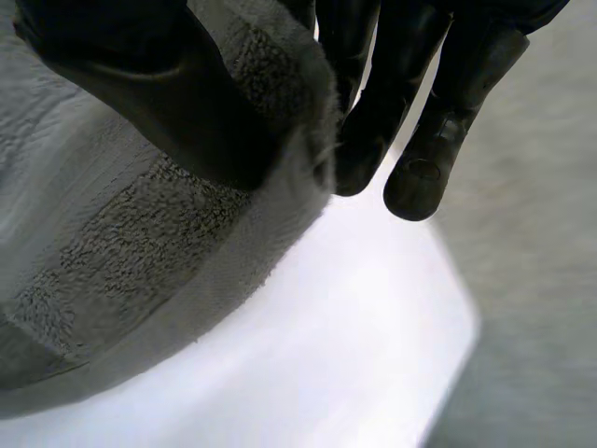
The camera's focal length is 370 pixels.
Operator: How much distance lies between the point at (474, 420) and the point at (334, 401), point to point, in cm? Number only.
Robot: 51
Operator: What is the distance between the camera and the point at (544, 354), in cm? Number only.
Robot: 64
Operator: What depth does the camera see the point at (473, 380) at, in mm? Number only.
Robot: 735
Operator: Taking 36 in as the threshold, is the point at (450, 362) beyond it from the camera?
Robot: No.
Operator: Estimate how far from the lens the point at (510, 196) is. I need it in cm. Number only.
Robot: 60
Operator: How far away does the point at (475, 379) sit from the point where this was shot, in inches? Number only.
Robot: 29
